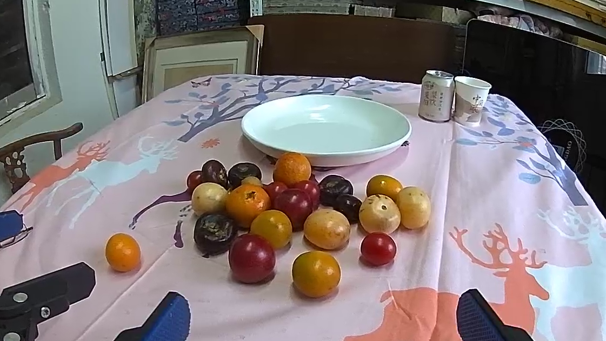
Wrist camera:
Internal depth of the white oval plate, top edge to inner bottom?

1.1 inches

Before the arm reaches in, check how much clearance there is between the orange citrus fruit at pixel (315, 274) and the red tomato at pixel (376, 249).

1.5 inches

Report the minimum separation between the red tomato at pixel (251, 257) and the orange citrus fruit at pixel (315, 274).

0.8 inches

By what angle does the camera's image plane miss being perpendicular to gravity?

62°

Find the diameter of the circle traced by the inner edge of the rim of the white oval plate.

9.6 inches

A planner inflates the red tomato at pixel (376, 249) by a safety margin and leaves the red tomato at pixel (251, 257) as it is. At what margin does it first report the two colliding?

3.0 inches

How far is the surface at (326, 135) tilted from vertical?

89°

